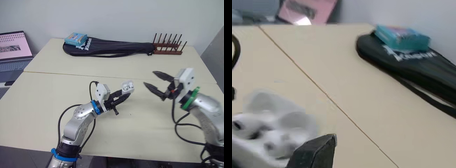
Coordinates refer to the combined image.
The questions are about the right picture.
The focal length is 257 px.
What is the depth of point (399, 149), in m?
0.394
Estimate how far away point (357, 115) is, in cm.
44.1
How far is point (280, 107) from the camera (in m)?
0.160
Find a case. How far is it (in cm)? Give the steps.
Location: (268, 132)
Opposite edges: (235, 162), (294, 104)
Size in the image = √((294 − 235)² + (162 − 104)²) = 83 px
Real size ≈ 4.9 cm
Depth = focal length × real size ÷ size in the image = 257 × 4.9 ÷ 83 = 15.2 cm
